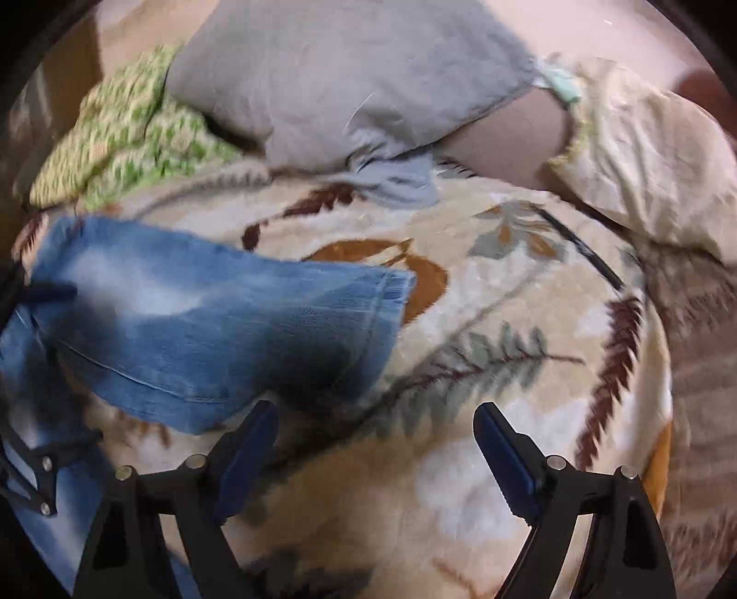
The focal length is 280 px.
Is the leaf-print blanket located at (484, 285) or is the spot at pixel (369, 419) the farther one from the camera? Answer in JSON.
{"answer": "leaf-print blanket located at (484, 285)"}
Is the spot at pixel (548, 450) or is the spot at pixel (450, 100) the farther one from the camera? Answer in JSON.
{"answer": "spot at pixel (450, 100)"}
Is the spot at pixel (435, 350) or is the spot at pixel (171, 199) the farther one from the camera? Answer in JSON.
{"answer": "spot at pixel (171, 199)"}
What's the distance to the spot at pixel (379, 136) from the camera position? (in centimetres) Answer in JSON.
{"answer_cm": 25.5}
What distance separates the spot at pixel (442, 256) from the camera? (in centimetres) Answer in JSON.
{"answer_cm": 23.8}
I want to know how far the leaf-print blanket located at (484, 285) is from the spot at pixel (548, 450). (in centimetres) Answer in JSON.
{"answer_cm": 14.1}
